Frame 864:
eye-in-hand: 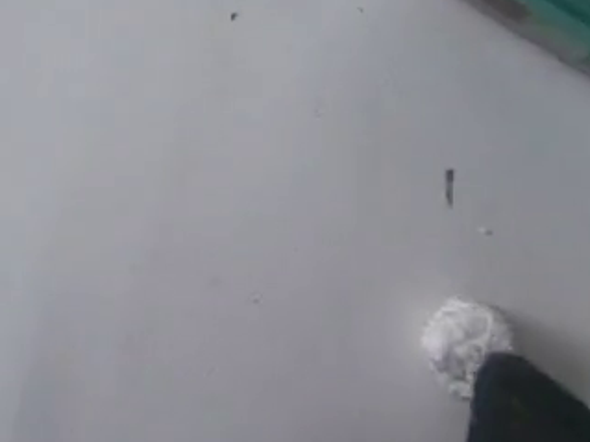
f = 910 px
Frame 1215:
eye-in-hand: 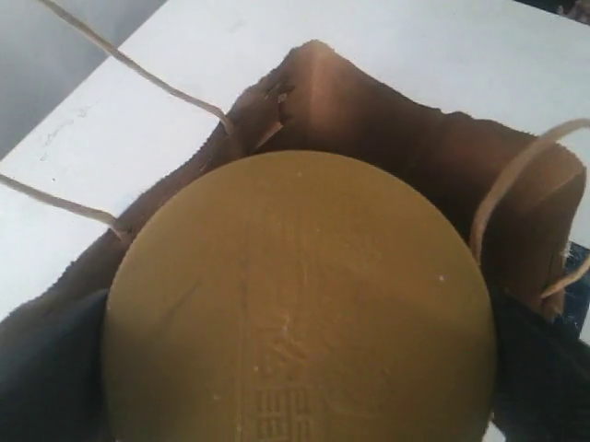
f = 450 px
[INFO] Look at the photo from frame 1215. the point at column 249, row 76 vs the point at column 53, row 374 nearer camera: point at column 53, row 374
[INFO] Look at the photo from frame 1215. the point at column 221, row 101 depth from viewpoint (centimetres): 57.0
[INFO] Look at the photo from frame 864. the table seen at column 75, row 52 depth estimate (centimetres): 17.0
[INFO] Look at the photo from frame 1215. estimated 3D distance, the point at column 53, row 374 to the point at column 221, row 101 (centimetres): 51.5
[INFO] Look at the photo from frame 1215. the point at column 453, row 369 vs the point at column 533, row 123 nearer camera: point at column 453, row 369
